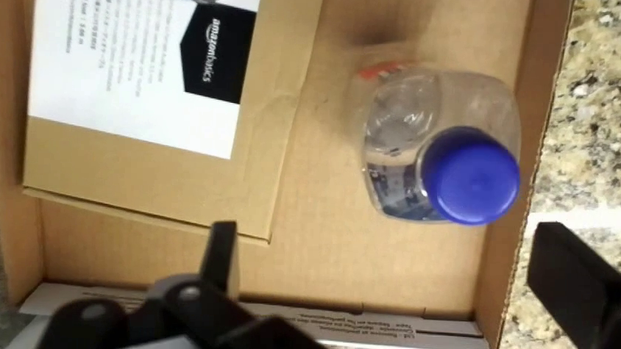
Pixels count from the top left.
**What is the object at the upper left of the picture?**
An Amazon Basics cardboard package

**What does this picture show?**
A robot gripper's view down into an open cardboard box holding a clear bottle and some packages.

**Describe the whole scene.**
An open cardboard box sits on a speckled stone surface, seen from above. Inside are a clear plastic bottle with a blue cap, a brown package with a white and black label, and a white printed item along the bottom edge. Dark gripper parts reach in from the bottom and right of the view.

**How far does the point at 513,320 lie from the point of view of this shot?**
40 centimetres

